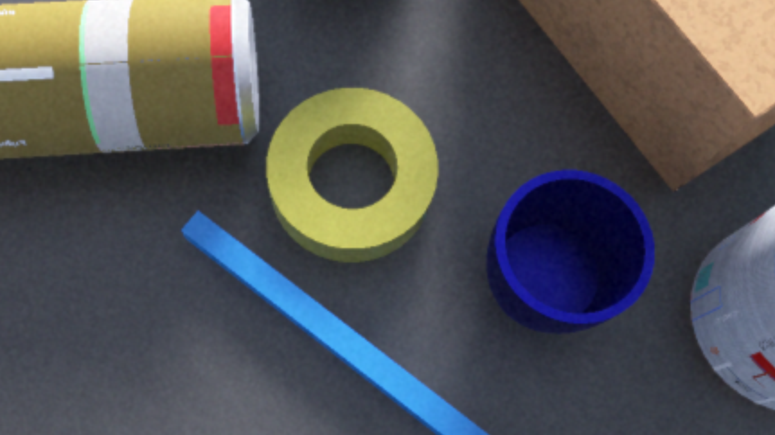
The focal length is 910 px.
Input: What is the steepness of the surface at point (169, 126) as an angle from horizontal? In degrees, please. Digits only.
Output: 69
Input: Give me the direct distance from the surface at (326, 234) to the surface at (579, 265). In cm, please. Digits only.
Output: 9.2
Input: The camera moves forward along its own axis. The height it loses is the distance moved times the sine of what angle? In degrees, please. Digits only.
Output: 73
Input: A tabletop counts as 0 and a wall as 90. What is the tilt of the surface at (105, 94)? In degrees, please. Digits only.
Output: 39
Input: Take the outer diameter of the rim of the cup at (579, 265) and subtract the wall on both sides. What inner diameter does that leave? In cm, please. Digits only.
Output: 4.4
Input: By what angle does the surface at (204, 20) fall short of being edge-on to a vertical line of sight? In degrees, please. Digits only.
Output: 78
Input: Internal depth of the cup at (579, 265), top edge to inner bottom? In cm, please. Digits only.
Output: 3.9
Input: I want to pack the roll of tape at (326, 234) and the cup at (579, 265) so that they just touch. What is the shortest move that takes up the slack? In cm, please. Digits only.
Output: 2.3
